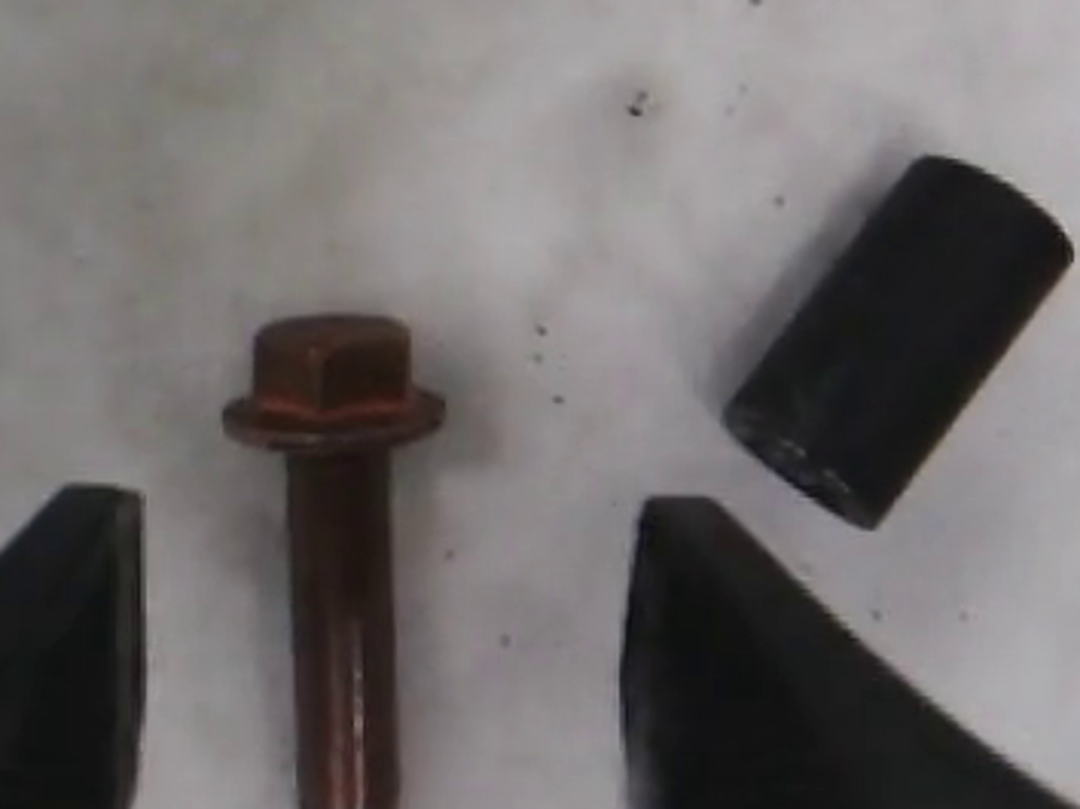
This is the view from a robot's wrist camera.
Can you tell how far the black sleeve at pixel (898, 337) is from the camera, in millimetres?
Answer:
143
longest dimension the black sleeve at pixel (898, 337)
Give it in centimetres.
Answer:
3.6
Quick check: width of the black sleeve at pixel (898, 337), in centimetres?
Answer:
1.7
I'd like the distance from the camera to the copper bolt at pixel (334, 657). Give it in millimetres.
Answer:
139
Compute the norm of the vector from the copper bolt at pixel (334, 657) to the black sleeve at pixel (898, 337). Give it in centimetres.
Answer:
6.1
